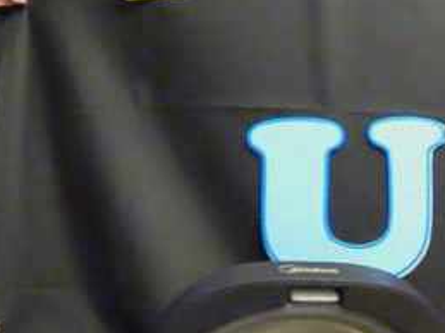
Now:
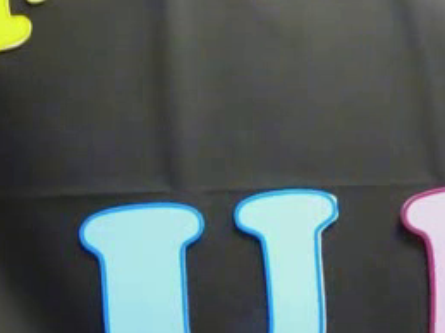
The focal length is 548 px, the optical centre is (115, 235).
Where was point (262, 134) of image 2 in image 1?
[390, 74]
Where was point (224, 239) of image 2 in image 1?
[359, 149]
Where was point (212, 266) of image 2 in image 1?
[348, 169]
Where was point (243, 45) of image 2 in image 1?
[377, 6]
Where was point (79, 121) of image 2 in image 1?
[252, 53]
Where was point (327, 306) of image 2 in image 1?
[433, 208]
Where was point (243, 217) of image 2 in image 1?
[374, 133]
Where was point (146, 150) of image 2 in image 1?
[302, 77]
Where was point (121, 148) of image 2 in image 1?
[282, 74]
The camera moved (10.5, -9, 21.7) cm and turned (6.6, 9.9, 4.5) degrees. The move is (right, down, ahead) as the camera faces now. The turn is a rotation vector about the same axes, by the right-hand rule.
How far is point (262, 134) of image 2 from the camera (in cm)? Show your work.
In image 1: (390, 74)
Lens distortion: too large to triangulate
Estimated depth ≈ 68.6 cm
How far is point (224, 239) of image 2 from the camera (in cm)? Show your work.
In image 1: (359, 149)
Lens distortion: too large to triangulate
Estimated depth ≈ 68.5 cm
